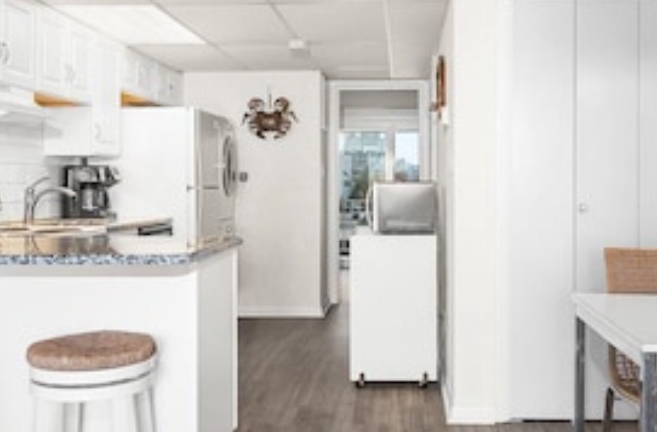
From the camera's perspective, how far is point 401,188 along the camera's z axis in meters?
4.28

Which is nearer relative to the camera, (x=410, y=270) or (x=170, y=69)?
(x=410, y=270)

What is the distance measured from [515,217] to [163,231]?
2.88 metres

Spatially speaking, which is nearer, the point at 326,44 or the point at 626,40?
the point at 626,40

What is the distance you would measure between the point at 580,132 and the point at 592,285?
29.7 inches

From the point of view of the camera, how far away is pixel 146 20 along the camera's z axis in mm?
4662

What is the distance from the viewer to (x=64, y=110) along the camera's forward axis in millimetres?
4797

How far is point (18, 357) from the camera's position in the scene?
8.55 feet

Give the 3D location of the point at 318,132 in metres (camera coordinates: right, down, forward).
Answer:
(-0.06, -0.78, 6.54)

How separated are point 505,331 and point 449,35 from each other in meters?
1.57

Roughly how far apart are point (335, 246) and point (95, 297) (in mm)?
4553

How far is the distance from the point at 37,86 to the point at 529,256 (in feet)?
9.23

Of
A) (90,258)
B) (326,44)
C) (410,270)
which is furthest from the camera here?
(326,44)

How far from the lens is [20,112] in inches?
162

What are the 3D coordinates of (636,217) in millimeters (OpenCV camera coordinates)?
(1515, 4, 3328)

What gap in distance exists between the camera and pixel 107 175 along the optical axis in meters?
5.18

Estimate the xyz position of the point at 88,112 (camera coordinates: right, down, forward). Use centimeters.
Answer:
(-155, -69, 483)

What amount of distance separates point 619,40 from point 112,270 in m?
2.51

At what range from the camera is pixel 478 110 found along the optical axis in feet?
11.2

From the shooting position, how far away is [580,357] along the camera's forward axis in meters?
2.58

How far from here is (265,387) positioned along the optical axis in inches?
168

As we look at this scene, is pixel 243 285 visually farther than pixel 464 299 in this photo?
Yes

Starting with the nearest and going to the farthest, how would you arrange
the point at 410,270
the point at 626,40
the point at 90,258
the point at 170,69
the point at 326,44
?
the point at 90,258, the point at 626,40, the point at 410,270, the point at 326,44, the point at 170,69
